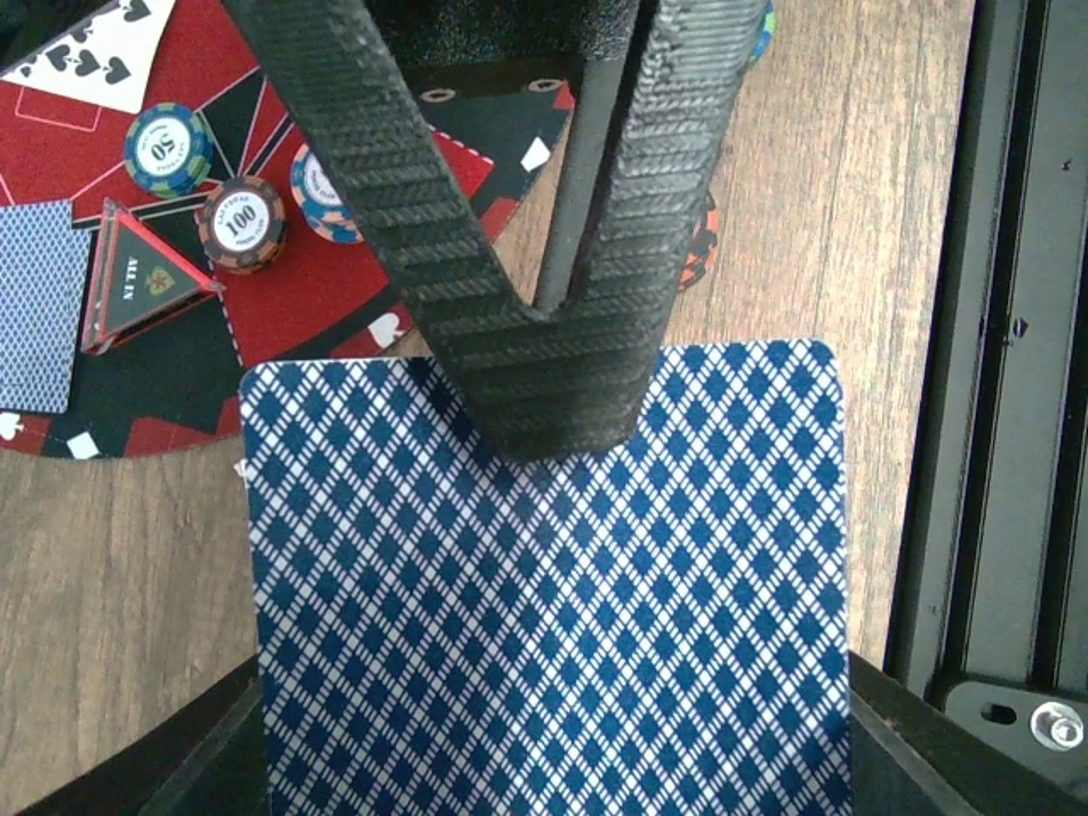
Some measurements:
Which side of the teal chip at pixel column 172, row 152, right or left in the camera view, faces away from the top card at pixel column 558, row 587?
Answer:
Left
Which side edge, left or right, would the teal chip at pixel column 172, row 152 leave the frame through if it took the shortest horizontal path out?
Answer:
Left
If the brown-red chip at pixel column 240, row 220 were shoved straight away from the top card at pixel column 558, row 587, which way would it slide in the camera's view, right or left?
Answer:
Left
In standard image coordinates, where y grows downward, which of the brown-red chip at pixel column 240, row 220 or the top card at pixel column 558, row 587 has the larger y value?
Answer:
The top card
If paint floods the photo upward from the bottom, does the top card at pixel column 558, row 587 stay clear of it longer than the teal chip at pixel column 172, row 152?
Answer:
No
